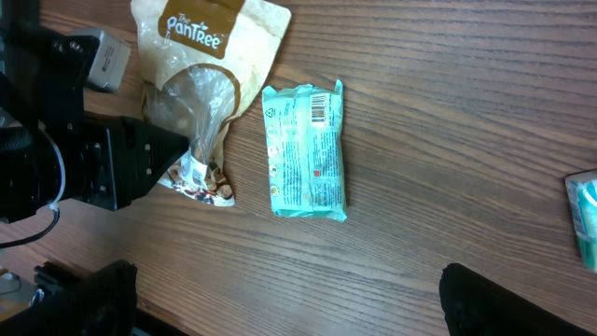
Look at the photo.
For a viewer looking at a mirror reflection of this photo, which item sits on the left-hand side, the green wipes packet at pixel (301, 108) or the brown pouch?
the green wipes packet

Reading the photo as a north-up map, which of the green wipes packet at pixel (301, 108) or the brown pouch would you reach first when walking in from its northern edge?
the brown pouch

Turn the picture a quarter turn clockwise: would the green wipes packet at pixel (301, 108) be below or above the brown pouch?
below

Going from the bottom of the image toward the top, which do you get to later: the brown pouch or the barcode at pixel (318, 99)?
the brown pouch

